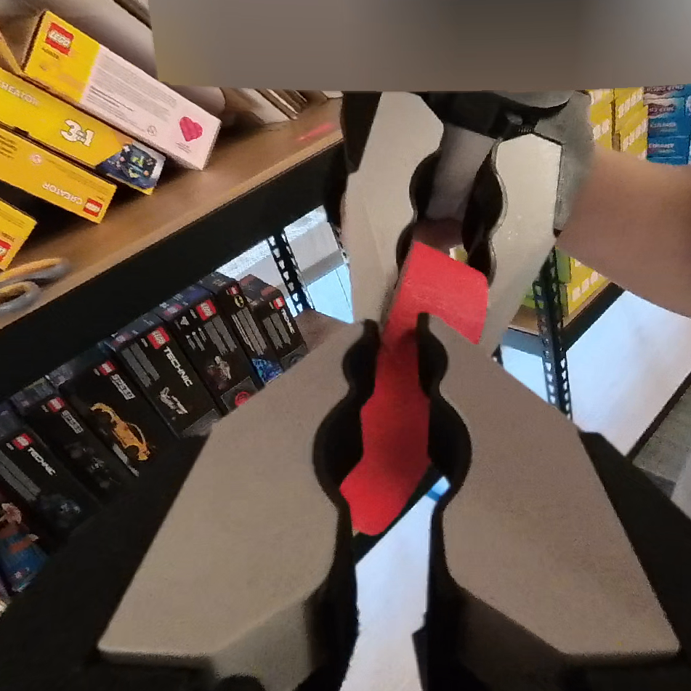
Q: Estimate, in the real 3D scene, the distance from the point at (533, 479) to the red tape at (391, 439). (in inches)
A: Around 2.9 in.
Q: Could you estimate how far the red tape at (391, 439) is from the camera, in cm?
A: Around 15.4 cm.
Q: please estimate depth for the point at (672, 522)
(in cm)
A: Around 7.4 cm.
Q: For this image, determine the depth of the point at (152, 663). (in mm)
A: Around 65 mm.
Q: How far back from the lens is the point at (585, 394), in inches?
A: Around 66.8 in.
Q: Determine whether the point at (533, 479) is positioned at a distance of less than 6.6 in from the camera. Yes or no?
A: Yes.
